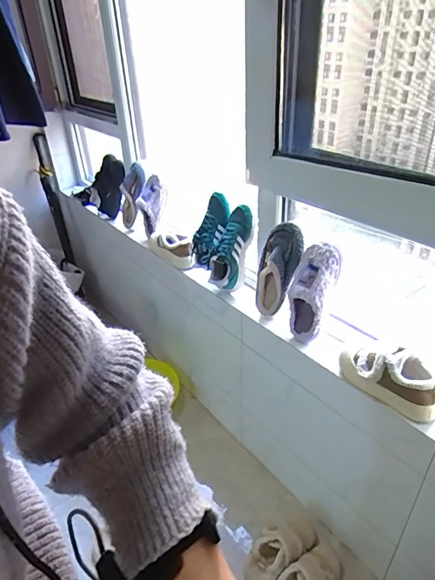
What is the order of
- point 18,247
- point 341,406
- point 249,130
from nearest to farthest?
1. point 18,247
2. point 249,130
3. point 341,406

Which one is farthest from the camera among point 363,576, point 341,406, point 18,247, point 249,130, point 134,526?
point 363,576

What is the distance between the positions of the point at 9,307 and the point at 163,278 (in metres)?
1.329

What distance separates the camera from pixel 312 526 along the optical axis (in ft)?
4.098

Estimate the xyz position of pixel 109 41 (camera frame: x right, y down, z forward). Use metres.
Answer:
(-0.374, -0.861, 1.436)

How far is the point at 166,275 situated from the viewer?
4.941 ft

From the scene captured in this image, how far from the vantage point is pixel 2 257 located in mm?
221

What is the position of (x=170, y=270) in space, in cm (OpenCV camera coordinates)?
(-16.6, -6.9, 147.4)

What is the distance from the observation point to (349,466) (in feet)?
3.626

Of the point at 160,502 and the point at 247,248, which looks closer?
the point at 160,502

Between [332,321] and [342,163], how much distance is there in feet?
1.449

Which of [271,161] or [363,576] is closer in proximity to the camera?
[271,161]

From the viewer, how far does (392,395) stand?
89.8 cm

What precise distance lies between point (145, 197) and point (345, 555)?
1.307 m

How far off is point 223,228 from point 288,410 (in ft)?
1.912

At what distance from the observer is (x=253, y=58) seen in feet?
2.723

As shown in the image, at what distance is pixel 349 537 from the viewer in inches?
46.73

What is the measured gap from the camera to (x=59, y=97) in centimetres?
190.1

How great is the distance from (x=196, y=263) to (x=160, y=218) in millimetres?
273

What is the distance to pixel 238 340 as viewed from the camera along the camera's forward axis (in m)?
1.311

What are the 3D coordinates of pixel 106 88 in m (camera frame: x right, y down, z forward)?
(-0.474, -0.862, 1.773)

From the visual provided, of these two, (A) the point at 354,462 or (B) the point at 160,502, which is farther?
(A) the point at 354,462

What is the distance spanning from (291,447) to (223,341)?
393 millimetres
